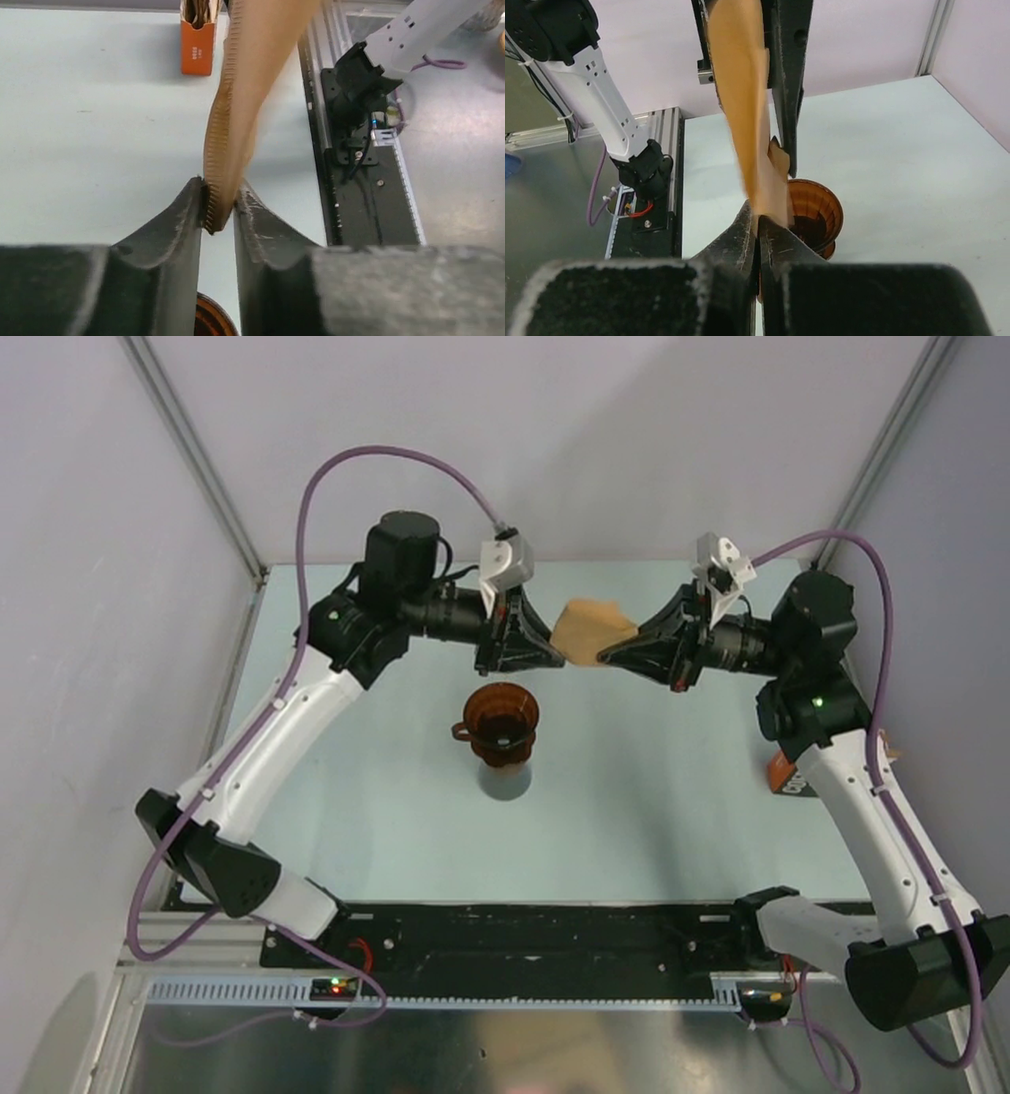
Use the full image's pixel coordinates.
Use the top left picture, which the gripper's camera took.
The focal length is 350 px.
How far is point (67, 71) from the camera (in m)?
0.636
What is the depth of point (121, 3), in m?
0.781
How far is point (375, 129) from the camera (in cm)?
61.0
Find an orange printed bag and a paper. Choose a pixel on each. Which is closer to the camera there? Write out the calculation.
Orange printed bag: at (198, 32), depth ≈ 54.5 cm
Paper: at (259, 51), depth ≈ 12.7 cm
Compare the depths: 12.7 < 54.5
Answer: paper
